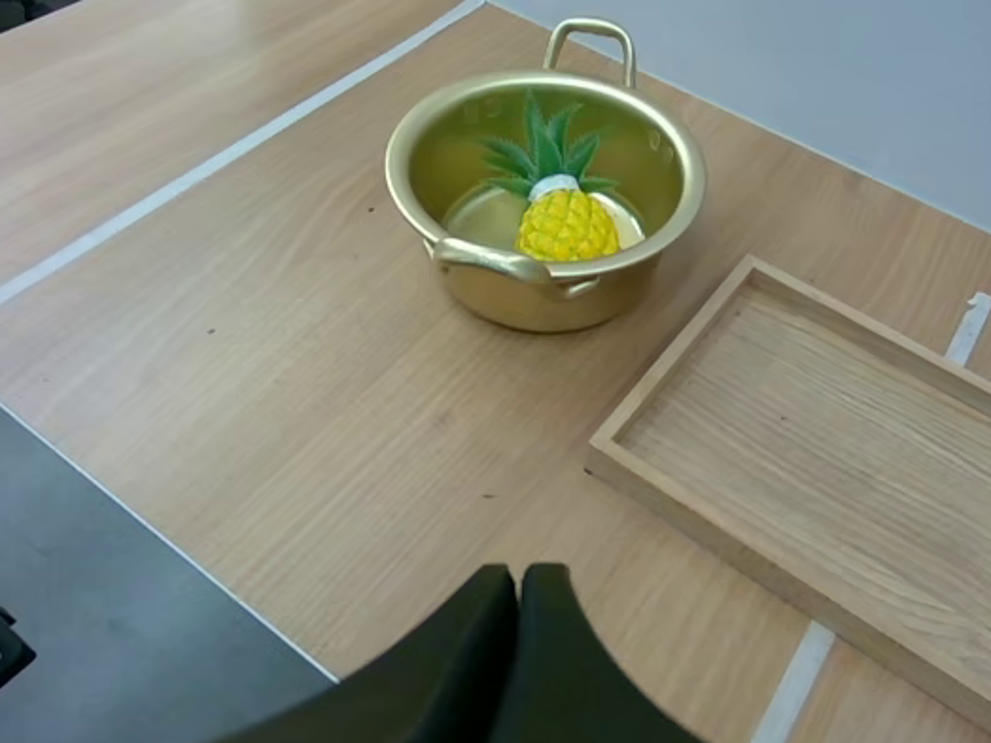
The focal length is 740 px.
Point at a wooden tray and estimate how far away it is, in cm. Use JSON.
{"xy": [645, 431], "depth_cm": 36.4}
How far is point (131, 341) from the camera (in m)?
0.379
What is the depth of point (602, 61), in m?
0.560
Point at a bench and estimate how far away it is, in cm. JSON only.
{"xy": [278, 409], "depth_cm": 36.3}
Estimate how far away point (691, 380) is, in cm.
38.5
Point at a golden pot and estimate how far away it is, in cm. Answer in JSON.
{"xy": [543, 301], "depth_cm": 36.3}
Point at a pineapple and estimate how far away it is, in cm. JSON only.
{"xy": [570, 224], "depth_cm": 37.5}
